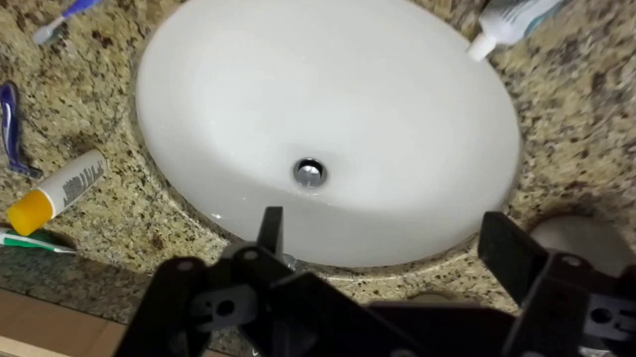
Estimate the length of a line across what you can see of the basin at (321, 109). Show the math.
Real span ≈ 38.9 cm
Opposite edges: (142, 133), (519, 133)
Span in the image = 519 - 142 = 377 px
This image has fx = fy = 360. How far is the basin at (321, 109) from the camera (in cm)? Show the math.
Distance from the camera = focal length × real span / span in the image = 360 × 38.9 / 377 = 37.1 cm
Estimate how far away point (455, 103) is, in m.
0.322
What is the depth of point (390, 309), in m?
0.095
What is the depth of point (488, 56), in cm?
28.6
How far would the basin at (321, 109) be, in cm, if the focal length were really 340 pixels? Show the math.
Distance from the camera = focal length × real span / span in the image = 340 × 38.9 / 377 = 35.1 cm
